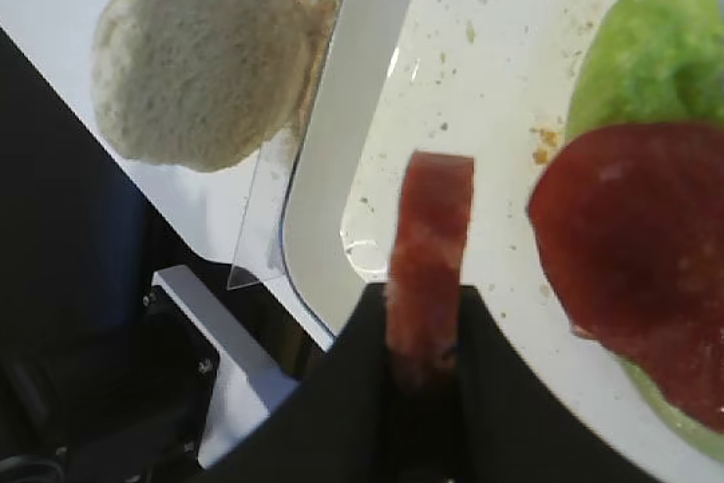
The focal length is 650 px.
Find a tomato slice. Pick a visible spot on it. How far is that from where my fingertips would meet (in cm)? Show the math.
Where the fingertips would meet: pixel (422, 335), depth ≈ 11.9 cm
Tomato slice: pixel (695, 248), depth ≈ 14.7 cm
Forward = object depth - fingertip depth = 14.7 - 11.9 = 2.8 cm
Right of the fingertips ≈ 6.1 cm
Down from the fingertips ≈ -1.2 cm
Straight-line distance = √(forward² + right² + down²) = √(2.8² + 6.1² + (-1.2)²) = 6.8 cm
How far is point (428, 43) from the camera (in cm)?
23.2
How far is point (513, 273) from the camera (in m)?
0.218
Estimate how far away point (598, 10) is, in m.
0.187
